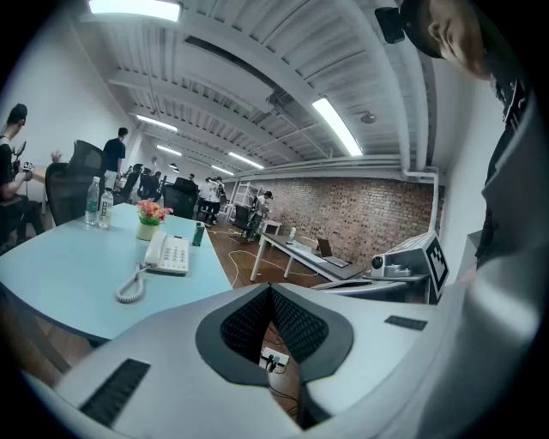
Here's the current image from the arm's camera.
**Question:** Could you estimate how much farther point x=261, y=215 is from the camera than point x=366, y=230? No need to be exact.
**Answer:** It's 1.5 m deeper.

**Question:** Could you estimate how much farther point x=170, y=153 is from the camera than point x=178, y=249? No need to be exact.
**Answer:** It's 3.5 m deeper.

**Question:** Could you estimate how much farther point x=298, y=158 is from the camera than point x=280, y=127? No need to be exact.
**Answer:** It's 1.1 m deeper.

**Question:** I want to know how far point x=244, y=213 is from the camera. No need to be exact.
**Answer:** Point x=244, y=213 sits about 3.4 m away.

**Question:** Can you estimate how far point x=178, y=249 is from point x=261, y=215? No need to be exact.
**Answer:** They're about 3.3 m apart.

